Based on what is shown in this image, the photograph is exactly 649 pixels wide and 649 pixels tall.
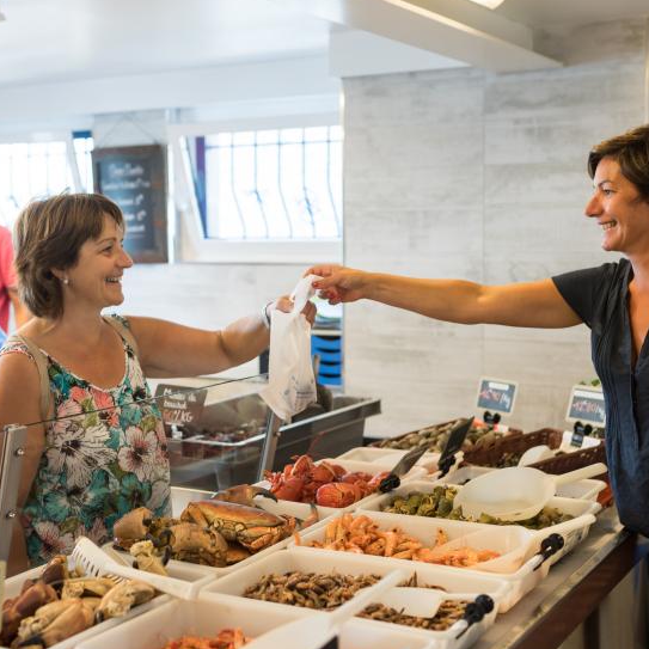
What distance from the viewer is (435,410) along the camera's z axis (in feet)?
19.7

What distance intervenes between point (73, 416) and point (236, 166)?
592 cm

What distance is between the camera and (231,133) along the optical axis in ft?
25.0

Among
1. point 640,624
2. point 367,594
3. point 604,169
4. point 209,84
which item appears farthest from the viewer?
point 209,84

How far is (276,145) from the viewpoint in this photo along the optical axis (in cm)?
767

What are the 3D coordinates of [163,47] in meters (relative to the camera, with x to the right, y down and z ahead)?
(-1.00, -1.72, 6.43)

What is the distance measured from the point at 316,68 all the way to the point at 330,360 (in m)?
2.01

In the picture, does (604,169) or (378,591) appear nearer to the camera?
(378,591)

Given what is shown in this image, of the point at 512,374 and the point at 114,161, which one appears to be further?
the point at 114,161

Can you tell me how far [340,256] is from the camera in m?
7.39

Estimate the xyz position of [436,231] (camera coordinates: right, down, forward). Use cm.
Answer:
(64, -53, 591)

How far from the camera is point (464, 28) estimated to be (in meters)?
4.36

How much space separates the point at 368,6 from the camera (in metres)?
3.79

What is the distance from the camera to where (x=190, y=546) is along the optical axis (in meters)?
2.04

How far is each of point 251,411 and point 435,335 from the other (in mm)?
3277

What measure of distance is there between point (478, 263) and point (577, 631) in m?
3.44

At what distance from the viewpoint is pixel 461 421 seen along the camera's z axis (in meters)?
3.14

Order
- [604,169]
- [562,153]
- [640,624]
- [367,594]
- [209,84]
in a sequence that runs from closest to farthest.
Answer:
[367,594], [604,169], [640,624], [562,153], [209,84]

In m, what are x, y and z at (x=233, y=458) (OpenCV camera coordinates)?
(-0.23, 0.34, 2.63)

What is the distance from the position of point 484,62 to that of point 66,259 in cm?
337

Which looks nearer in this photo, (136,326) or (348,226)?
(136,326)

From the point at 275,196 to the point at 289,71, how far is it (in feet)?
3.20

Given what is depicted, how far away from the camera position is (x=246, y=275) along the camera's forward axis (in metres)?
7.65
